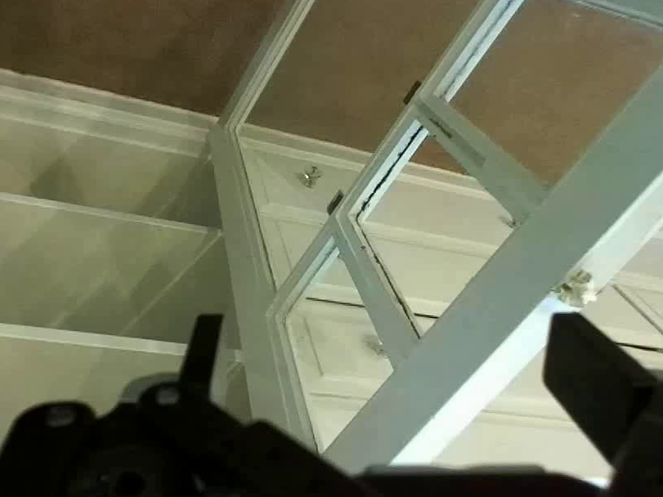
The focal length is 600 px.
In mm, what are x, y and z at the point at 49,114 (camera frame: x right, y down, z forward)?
(-469, -223, 962)

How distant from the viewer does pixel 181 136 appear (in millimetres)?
1031

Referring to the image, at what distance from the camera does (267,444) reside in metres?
0.093

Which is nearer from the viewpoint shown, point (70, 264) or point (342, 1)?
point (70, 264)

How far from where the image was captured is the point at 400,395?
348 mm

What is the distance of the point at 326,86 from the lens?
1.020m

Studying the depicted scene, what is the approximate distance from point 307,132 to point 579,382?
3.111 ft

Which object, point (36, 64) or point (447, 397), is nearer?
point (447, 397)

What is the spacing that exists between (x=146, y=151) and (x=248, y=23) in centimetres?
28.6

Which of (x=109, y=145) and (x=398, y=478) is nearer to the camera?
(x=398, y=478)

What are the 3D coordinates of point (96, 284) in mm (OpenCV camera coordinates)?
(-334, 52, 826)

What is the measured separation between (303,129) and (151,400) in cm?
97.4

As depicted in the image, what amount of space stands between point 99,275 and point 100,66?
424 mm

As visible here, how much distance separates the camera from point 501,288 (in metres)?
0.312

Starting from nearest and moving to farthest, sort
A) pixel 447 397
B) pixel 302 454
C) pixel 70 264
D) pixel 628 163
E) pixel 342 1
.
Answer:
pixel 302 454 < pixel 628 163 < pixel 447 397 < pixel 70 264 < pixel 342 1

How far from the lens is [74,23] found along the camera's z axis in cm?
98.2

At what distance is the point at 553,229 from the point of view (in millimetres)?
300

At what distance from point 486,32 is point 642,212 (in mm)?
278

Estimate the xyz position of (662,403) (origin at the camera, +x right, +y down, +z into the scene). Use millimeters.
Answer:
(61, 29, 117)

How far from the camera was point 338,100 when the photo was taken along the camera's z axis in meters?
1.037

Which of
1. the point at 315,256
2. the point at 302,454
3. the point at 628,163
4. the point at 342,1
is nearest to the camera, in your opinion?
the point at 302,454

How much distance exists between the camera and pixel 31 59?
998 mm

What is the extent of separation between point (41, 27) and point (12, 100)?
0.458ft
